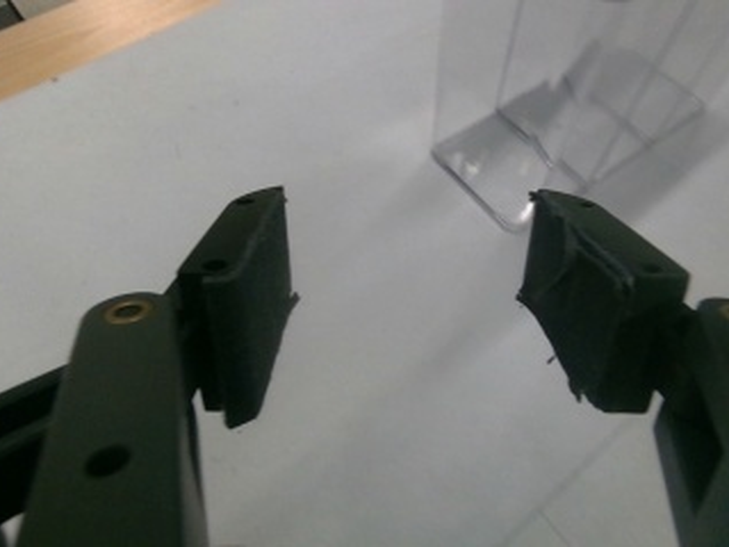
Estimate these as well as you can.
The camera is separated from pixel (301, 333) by 18.6 centimeters.
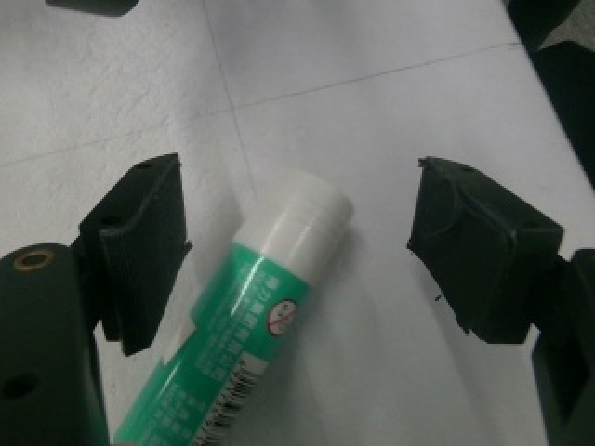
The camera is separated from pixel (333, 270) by 12.8 centimeters.
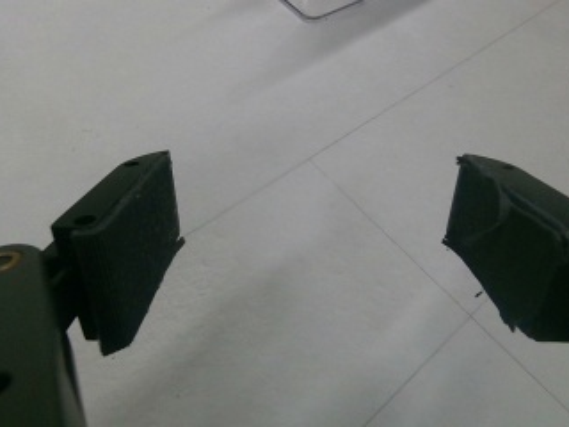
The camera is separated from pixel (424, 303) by 14.4 centimeters.
